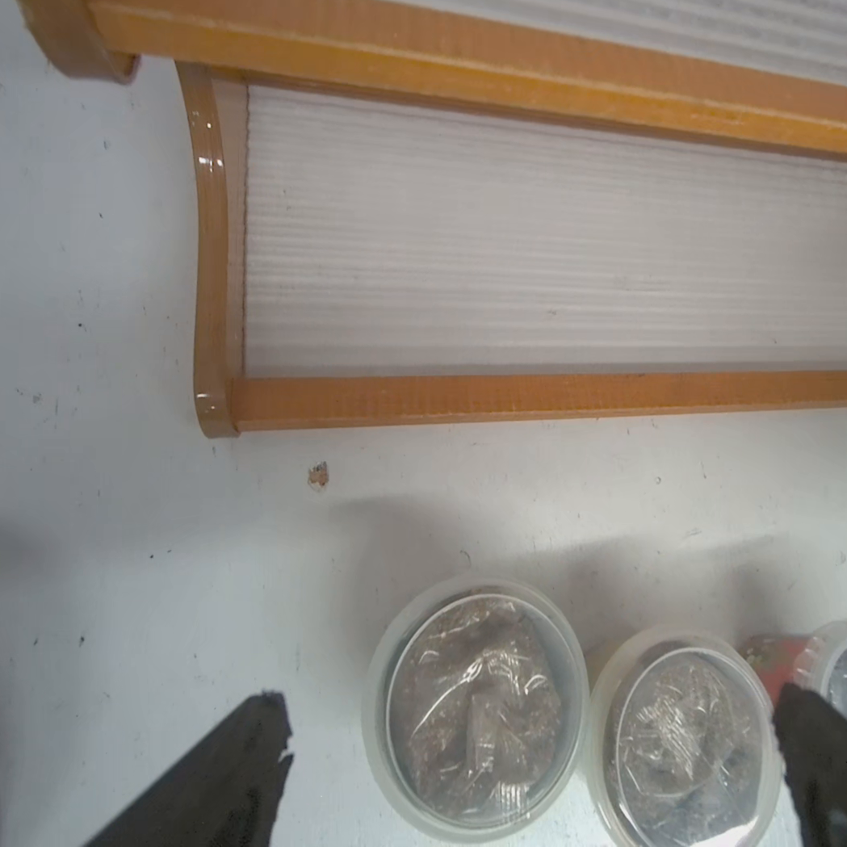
1. If the gripper moves 32 millimeters in the direction it points, is it still short of the container at (476, 680), or not? Return a boolean.
True
2. Looking at the gripper, is the container at (476, 680) off to its left or its right?
Left.
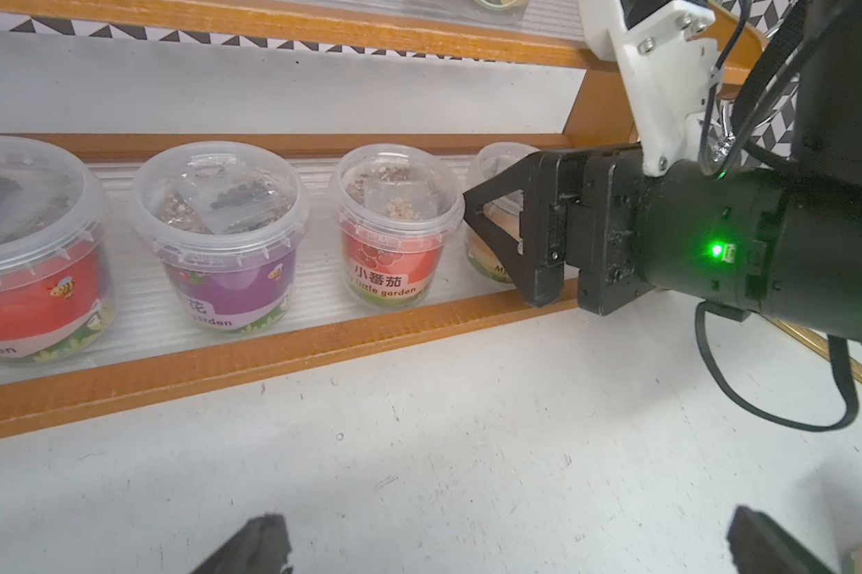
3. If the gripper moves 300 millimeters in the direction it points, is it still short of the round seed container at (397, 192), or not? Return a boolean.
False
4. Looking at the gripper, is the round seed container at (397, 192) off to its left or its right?
Left.
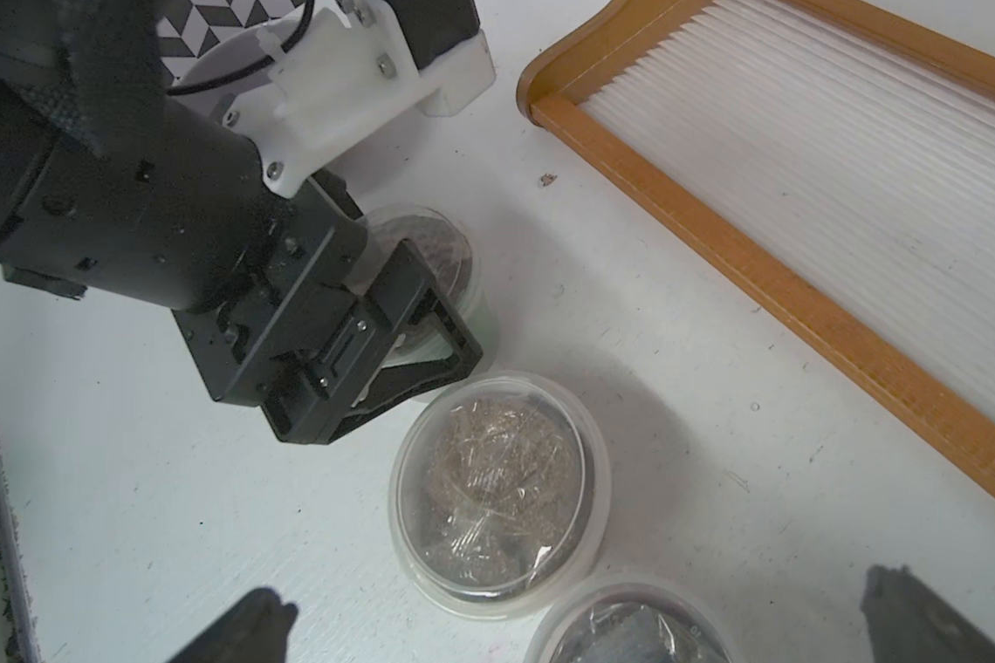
5. Looking at the gripper, is the lid at (501, 470) off to its left or its right?
Left.
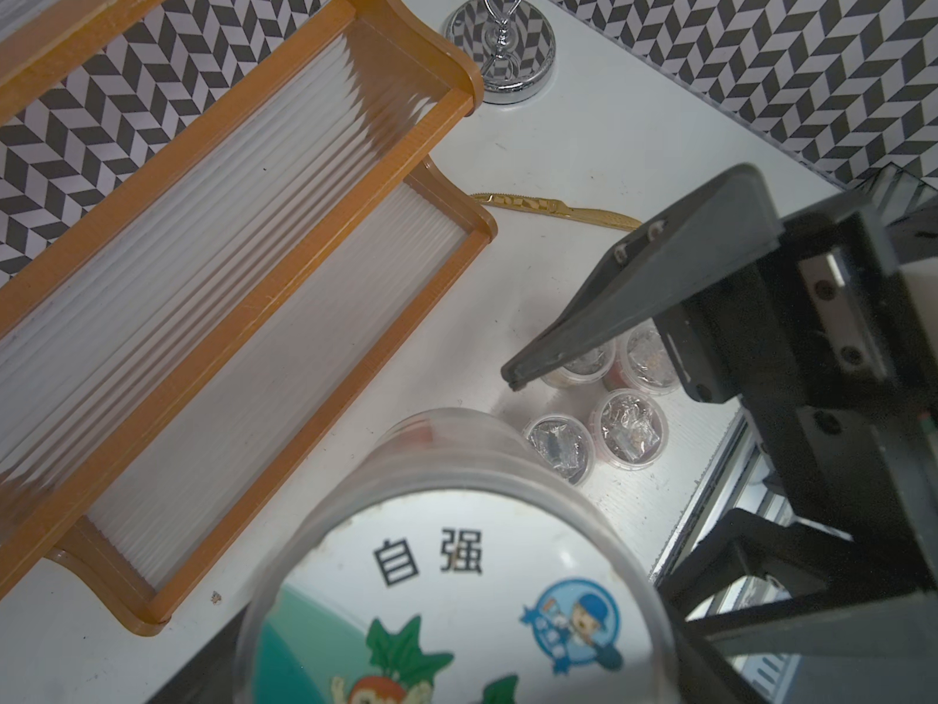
6. Looking at the gripper, is the container at (629, 419) off to its left or its right?
Right.
